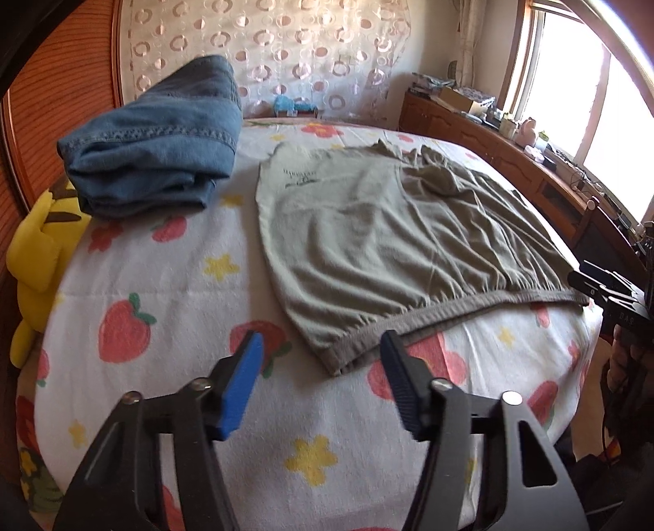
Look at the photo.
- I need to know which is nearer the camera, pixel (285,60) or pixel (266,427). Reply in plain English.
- For pixel (285,60) versus pixel (266,427), closer to the camera is pixel (266,427).
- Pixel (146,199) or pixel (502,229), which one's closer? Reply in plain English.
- The nearer to the camera, of pixel (502,229) and pixel (146,199), is pixel (146,199).
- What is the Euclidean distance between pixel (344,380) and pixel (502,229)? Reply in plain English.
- Straight-line distance, pixel (344,380) to pixel (502,229): 0.249m.
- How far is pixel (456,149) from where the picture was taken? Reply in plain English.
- Pixel (456,149) has a depth from the camera of 0.419m.
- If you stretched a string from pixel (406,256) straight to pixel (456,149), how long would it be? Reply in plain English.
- The real-world distance between pixel (406,256) and pixel (456,149) is approximately 0.398m.
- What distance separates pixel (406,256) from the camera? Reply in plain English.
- From where the picture was taken, pixel (406,256) is about 0.188m away.
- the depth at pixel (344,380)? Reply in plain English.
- Pixel (344,380) has a depth from the camera of 0.125m.
